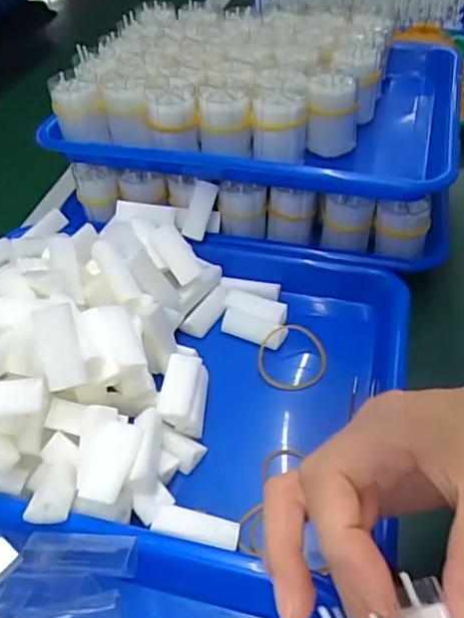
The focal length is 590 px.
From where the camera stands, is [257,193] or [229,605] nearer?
[229,605]

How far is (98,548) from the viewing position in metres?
0.29

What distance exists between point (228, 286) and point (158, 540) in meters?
0.20

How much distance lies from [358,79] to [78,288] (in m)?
0.27

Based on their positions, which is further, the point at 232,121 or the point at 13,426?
the point at 232,121

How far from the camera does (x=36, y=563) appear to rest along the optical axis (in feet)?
0.95

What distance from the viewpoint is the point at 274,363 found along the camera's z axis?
408 mm

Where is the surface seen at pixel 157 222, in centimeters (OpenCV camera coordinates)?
(-5.8, -6.6, 44.9)

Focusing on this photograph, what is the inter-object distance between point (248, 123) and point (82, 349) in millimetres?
223

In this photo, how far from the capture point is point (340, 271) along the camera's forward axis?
44.5cm

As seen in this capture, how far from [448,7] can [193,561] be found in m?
0.82

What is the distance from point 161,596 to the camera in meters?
0.30

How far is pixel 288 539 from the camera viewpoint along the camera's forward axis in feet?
0.74

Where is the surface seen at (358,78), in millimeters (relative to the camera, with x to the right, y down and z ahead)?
(97, -177, 448)

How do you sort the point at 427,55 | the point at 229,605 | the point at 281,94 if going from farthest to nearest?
the point at 427,55, the point at 281,94, the point at 229,605

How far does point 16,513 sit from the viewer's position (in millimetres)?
307

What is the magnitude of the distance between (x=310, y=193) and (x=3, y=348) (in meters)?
0.26

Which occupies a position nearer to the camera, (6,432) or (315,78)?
(6,432)

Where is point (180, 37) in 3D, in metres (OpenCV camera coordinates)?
(-0.045, -0.237, 0.508)

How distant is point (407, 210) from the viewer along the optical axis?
0.43m

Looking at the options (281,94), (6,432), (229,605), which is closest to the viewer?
(229,605)

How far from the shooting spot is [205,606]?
0.962 ft

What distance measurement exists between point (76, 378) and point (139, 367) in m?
0.04
